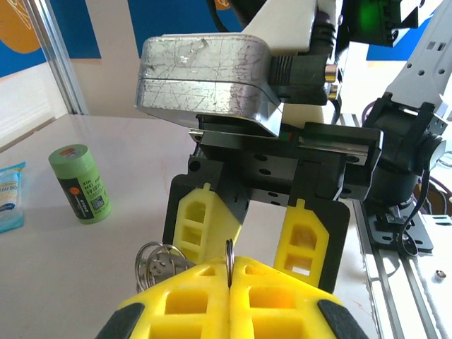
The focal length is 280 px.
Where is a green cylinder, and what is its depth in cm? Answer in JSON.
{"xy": [73, 164], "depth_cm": 34.8}
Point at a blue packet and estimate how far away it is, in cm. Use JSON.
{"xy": [11, 212], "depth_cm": 42.0}
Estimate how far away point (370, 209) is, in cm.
38.8
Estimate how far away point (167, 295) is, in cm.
7.0
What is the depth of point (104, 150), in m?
0.579
